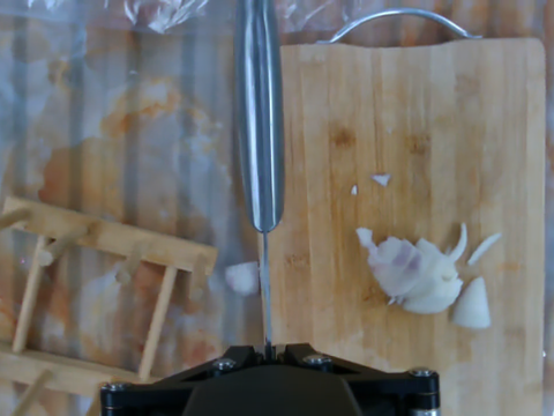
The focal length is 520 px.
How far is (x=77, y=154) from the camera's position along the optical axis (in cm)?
39.7

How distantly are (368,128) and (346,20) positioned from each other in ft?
0.28

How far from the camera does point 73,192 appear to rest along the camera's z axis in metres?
0.40

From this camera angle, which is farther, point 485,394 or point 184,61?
point 485,394

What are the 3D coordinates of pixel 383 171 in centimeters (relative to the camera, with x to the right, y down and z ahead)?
(8.4, -2.9, 41.1)

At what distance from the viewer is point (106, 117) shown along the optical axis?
39.7cm

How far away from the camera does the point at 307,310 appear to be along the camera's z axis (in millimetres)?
415

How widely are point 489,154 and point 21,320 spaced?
0.39 m

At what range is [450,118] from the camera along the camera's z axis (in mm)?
414

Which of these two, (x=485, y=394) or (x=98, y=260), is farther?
(x=485, y=394)

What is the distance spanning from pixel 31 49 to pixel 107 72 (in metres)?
0.06

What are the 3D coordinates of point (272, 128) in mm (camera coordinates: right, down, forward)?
(-1, -24, 162)

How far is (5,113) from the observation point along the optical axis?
38.7cm

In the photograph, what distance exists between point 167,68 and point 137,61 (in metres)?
0.02

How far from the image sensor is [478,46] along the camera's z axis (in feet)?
1.35

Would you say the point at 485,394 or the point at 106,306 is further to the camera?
the point at 485,394

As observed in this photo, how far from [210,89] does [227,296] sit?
6.49 inches

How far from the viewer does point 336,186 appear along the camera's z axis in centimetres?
40.7

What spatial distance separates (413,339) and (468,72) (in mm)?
218

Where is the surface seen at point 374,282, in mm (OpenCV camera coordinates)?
(79, 60, 420)

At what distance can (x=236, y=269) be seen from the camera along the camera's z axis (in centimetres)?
41.7
